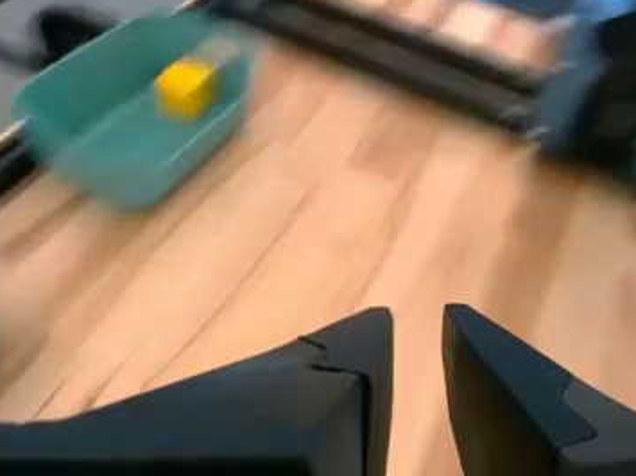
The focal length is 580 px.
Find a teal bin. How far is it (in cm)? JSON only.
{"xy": [117, 147], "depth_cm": 42.4}
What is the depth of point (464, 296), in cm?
39.0
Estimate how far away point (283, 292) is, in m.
0.372
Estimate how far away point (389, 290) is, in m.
0.384
